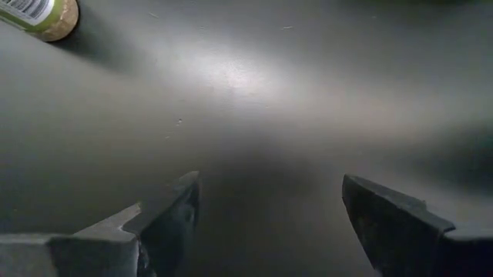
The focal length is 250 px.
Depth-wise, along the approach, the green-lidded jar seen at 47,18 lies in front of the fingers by 4.0 in.
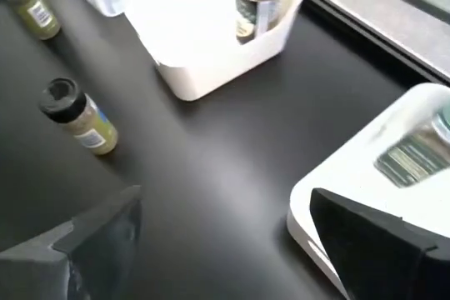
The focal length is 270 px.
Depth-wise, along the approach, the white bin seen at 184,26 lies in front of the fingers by 13.8 in.
